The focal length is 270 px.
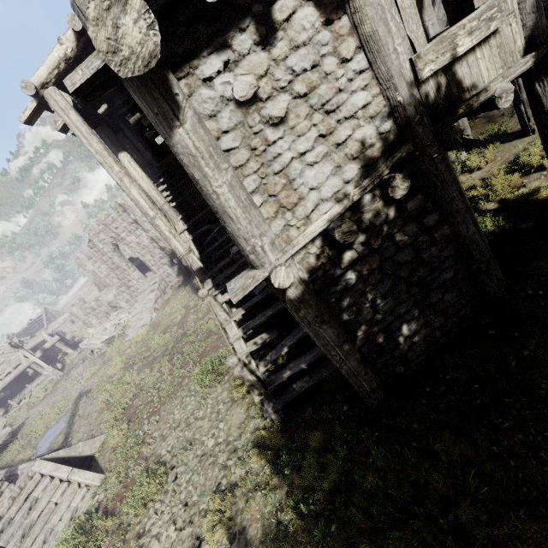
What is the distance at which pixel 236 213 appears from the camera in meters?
3.44

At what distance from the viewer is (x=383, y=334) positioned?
4551 mm

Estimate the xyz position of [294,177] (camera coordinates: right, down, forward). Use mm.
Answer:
(264, -1263, 3594)

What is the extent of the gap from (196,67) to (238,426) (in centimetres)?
757

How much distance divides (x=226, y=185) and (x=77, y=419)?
1672 centimetres

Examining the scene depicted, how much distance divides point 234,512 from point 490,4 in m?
9.24

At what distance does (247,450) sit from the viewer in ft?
21.2

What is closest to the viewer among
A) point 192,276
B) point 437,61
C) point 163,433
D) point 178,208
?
point 437,61

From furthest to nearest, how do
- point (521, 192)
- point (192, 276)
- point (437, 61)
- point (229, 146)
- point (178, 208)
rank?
point (192, 276)
point (178, 208)
point (521, 192)
point (437, 61)
point (229, 146)

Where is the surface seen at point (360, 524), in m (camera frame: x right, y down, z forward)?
(1.14, 3.28, 3.58)

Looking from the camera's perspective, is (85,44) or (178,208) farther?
(178,208)

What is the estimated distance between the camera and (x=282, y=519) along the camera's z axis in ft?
16.0

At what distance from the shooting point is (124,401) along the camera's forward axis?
12305mm

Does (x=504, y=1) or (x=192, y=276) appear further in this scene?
(x=192, y=276)

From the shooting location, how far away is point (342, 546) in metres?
3.90

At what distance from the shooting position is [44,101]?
277 inches

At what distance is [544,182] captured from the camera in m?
5.88

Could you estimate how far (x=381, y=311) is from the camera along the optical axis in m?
4.35

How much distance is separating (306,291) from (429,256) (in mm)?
2056

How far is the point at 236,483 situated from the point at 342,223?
602cm

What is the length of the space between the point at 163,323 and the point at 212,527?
15.1m

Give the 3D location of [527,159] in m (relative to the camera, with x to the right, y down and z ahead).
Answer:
(5.88, -2.66, 6.37)

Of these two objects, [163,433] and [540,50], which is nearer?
[540,50]
